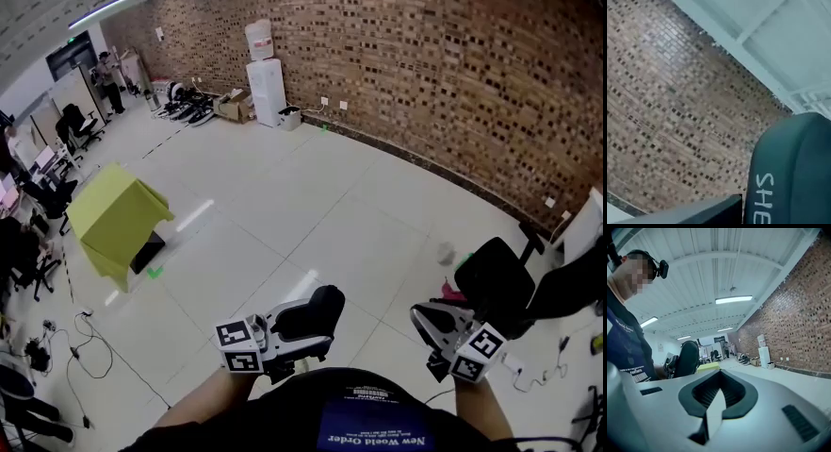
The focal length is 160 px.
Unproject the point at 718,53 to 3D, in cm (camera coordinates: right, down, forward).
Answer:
(-5.1, -86.6, 235.9)

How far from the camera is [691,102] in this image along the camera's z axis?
220.2 centimetres

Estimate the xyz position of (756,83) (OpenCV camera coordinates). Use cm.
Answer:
(57.5, -47.4, 248.8)

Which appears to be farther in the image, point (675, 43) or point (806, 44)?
point (675, 43)

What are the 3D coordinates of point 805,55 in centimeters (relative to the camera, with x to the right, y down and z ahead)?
(117.8, -85.8, 193.1)

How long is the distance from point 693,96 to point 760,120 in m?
1.063

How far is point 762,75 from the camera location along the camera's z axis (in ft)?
8.246

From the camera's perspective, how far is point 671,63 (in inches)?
85.64

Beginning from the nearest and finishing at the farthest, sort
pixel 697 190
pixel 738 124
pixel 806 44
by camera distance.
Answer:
pixel 806 44 → pixel 697 190 → pixel 738 124

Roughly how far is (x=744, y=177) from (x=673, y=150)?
107.7 cm

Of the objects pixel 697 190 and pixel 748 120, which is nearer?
pixel 697 190

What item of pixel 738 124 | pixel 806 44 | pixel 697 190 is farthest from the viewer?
pixel 738 124

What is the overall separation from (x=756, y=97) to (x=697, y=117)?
94.5 cm

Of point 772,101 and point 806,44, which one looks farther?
point 772,101

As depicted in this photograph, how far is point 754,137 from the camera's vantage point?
238.9cm

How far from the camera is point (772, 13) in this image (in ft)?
5.839

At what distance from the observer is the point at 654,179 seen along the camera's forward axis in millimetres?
1978

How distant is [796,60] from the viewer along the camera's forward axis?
213.3 centimetres

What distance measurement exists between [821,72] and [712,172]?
7.100 feet

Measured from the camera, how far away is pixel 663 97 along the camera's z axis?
211.8 cm

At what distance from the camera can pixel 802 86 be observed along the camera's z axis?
8.243 ft

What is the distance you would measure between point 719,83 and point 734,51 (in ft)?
1.871

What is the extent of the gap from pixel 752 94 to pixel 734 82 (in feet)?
1.155
